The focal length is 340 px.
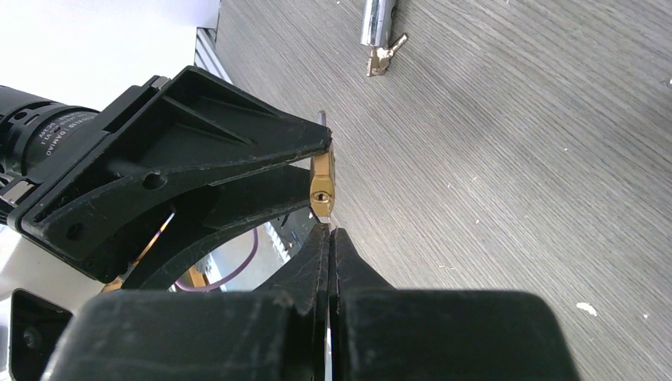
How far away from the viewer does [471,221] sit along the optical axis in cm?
25.9

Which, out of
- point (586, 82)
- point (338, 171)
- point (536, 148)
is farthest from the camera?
point (338, 171)

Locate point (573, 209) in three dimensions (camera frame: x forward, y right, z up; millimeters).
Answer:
(202, 140, -10)

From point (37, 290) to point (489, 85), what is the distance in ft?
0.889

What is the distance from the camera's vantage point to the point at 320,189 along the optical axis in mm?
168

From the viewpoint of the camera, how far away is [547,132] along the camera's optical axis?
0.205 m

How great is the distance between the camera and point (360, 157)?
1.132 ft

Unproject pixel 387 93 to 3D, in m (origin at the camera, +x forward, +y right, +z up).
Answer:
(0.300, 0.043, 0.086)

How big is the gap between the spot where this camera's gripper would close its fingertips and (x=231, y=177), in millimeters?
52

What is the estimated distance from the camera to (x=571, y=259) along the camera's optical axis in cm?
20.8

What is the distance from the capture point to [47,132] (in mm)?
168

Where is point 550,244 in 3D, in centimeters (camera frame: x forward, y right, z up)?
(21.6, 13.5, -3.3)

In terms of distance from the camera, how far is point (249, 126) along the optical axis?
6.62 inches

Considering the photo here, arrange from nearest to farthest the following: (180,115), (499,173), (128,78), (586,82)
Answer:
(180,115)
(586,82)
(499,173)
(128,78)

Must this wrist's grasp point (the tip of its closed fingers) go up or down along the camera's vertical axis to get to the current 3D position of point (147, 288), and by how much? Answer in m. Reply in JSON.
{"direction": "down", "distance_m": 0.032}

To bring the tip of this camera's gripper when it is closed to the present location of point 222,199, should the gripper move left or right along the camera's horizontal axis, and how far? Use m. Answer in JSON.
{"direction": "left", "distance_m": 0.063}

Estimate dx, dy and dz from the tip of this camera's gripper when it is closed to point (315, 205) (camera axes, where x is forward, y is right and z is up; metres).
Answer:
(0.029, -0.009, 0.010)

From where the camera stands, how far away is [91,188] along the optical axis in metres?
0.138

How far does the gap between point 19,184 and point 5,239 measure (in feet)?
0.091

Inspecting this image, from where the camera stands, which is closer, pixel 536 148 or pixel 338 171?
pixel 536 148

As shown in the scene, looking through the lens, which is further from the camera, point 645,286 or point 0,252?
point 645,286

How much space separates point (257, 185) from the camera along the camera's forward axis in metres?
0.200

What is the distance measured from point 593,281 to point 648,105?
10.2 cm

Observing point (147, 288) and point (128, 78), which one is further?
point (128, 78)

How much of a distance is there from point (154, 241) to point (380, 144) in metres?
0.206

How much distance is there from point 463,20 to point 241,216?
196 mm

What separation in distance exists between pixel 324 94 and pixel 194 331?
0.360m
